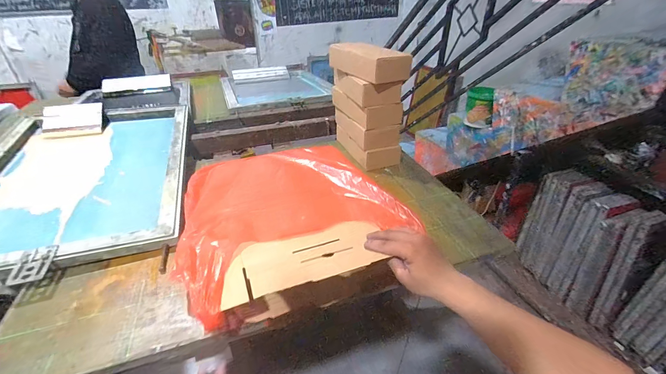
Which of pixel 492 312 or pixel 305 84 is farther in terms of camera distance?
pixel 305 84

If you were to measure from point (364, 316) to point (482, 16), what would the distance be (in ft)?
4.883

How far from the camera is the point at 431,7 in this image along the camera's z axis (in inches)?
65.96

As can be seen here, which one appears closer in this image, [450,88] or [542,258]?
[542,258]

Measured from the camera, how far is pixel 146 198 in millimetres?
703

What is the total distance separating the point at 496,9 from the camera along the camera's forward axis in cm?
138.1

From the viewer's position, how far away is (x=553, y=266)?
1431 millimetres

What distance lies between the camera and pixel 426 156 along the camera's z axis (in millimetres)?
2123

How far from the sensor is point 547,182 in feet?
4.503

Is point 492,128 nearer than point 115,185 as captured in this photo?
No

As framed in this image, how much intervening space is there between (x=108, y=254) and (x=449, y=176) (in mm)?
1911

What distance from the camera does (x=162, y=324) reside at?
479mm

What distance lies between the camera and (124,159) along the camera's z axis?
845mm

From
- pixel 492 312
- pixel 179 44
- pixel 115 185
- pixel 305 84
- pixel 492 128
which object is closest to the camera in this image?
pixel 492 312

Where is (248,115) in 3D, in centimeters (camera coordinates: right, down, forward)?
(-32.0, -27.1, 116.2)

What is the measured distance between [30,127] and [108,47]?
3.654 ft

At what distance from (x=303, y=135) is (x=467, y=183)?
1.302 meters

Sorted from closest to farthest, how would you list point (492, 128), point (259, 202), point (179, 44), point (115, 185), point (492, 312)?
point (492, 312), point (259, 202), point (115, 185), point (492, 128), point (179, 44)

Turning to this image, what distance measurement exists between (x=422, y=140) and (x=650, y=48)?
1263 millimetres

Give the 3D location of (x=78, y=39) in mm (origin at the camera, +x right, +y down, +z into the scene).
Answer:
(-1396, -813, 1687)

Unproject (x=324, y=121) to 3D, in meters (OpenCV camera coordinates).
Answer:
(-0.031, -0.230, 1.087)

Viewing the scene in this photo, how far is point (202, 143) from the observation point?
0.955 metres

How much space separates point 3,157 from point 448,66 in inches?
76.08
